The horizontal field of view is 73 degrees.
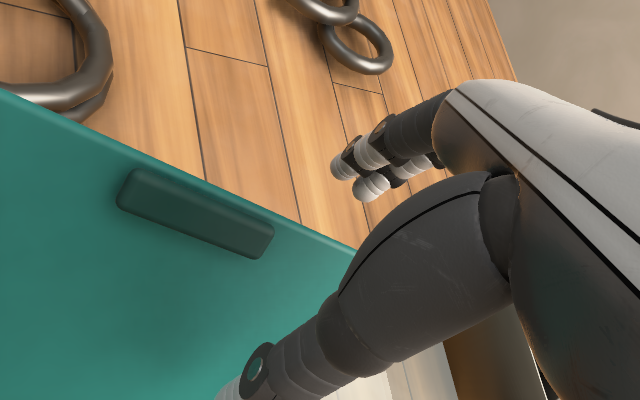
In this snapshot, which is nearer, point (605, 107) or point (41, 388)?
point (41, 388)

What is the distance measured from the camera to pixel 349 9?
509 millimetres

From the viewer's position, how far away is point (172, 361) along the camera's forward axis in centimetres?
15.9

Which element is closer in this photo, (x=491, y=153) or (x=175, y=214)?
(x=491, y=153)

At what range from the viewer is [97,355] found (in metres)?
0.147

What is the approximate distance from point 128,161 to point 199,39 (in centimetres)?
31.7

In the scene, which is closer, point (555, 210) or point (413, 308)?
point (555, 210)

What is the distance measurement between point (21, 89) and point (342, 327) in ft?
0.833

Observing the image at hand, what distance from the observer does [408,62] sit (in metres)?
0.636

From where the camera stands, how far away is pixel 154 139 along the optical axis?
0.341m

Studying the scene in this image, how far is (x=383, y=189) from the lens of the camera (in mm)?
211

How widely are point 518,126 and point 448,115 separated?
0.029 meters

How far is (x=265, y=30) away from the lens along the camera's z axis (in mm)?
465

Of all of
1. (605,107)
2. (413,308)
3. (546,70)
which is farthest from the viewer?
(546,70)

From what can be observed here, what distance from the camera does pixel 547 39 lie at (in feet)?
7.590

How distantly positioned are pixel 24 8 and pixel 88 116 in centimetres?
9.5

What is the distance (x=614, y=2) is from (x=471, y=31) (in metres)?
1.797

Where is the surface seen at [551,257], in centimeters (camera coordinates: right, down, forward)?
(3.4, 0.9, 6.4)

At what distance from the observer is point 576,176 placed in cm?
6.8

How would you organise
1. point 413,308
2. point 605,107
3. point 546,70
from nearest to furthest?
point 413,308, point 605,107, point 546,70

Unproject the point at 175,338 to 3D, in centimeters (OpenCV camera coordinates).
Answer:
(-5.2, 5.0, 15.5)

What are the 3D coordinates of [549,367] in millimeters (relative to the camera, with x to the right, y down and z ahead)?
(35, 26, 67)
